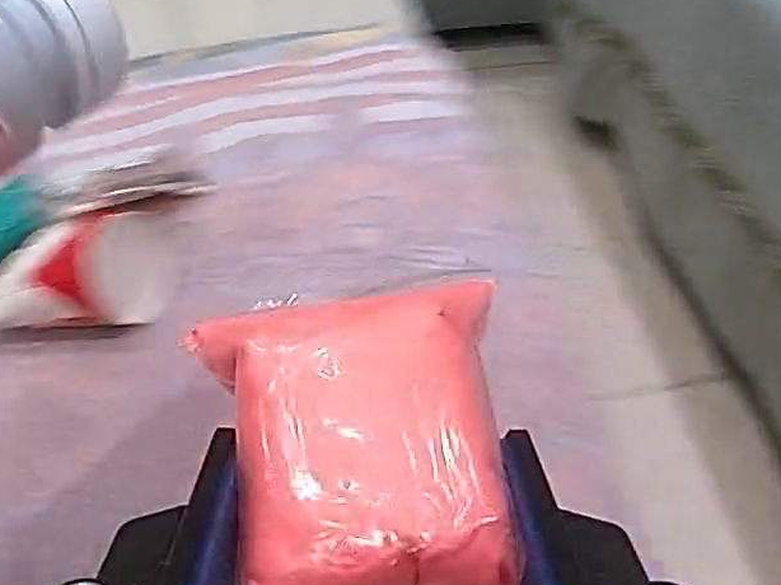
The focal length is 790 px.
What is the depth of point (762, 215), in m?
0.68
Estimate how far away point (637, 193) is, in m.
1.00
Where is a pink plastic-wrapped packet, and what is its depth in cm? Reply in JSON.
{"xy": [368, 443], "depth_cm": 10.7}
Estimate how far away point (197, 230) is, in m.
0.41
